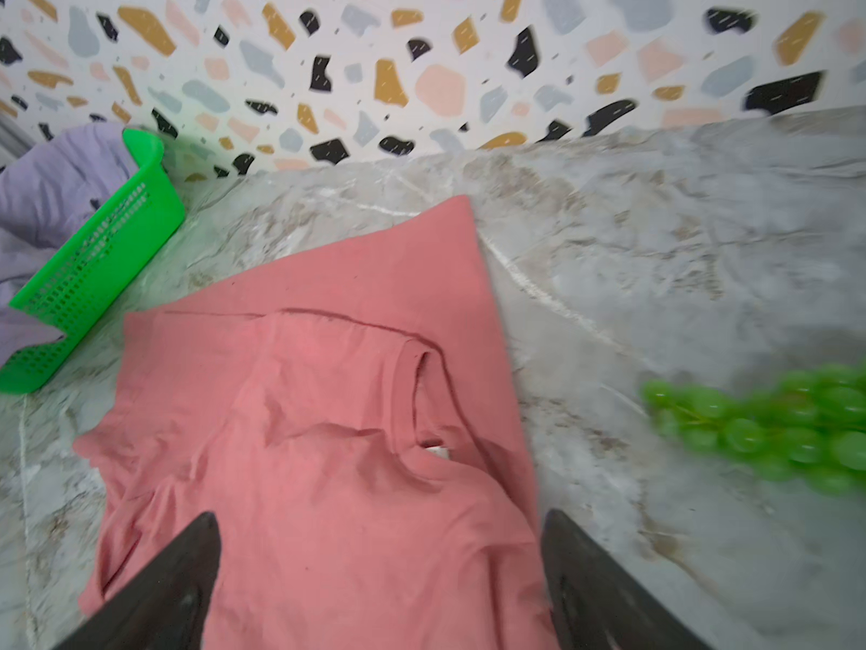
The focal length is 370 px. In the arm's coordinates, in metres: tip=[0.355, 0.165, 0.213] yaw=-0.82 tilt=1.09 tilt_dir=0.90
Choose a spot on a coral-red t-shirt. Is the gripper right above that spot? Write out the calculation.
Coral-red t-shirt: pixel (319, 393)
Going straight down, the gripper lands at: (446, 560)
Gap right in the image ≈ -0.113 m
Gap up in the image ≈ 0.130 m
Image right, in the arm's axes = (cos(yaw), sin(yaw)) = (cos(-0.82), sin(-0.82)) = (0.682, -0.731)
Image up, in the arm's axes = (-sin(yaw), cos(yaw)) = (0.731, 0.682)
Move = gap right × image right + gap up × image up = -0.113 × (0.682, -0.731) + 0.130 × (0.731, 0.682) = (0.018, 0.171) m
Goal = tip + move = (0.355, 0.165) + (0.018, 0.171) = (0.373, 0.336) m
Distance to move = √(0.018² + 0.171²) = 0.172 m
Lined up (within 0.02 m)? 0.172 ≥ 0.02, so no
